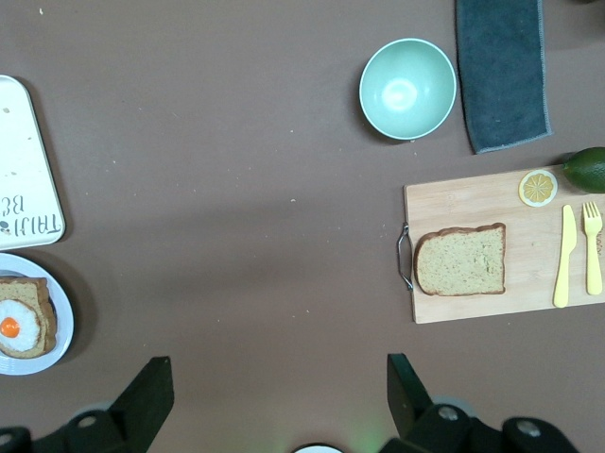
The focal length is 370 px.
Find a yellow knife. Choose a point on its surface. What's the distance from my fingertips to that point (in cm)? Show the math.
Where the fingertips would meet: pixel (280, 360), depth ≈ 16.4 cm
Yellow knife: pixel (570, 236), depth ≈ 58.6 cm
Forward = object depth − fingertip depth = 58.6 − 16.4 = 42.2 cm
Right of the fingertips ≈ 44.1 cm
Down from the fingertips ≈ -4.6 cm
Straight-line distance = √(forward² + right² + down²) = √(42.2² + 44.1² + (-4.6)²) = 61.2 cm
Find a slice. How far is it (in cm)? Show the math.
Pixel: (458, 261)
Edge pixels: (414, 262), (503, 258)
Span in pixels = √((503 − 414)² + (262 − 258)²) = 89 px
Physical span ≈ 14.9 cm
Depth = focal length × physical span / span in pixels = 370 × 14.9 / 89 = 61.9 cm
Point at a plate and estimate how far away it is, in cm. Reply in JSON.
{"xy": [13, 266], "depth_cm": 59.4}
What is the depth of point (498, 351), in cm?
63.9
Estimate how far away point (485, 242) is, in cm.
59.1
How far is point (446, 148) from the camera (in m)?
0.57
